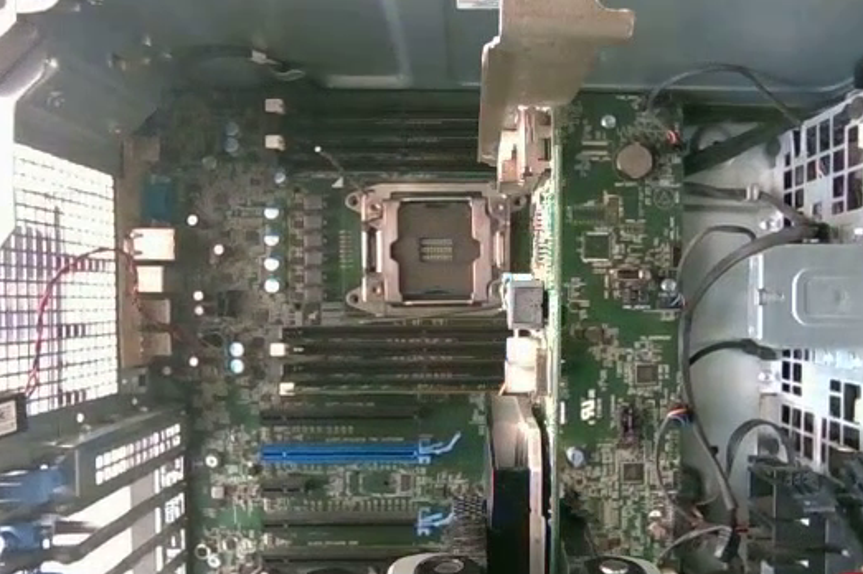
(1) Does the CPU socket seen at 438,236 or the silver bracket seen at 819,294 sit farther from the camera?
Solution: the CPU socket
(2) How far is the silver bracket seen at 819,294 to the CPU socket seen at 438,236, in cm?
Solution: around 19.9 centimeters
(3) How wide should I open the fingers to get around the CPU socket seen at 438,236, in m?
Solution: around 0.082 meters
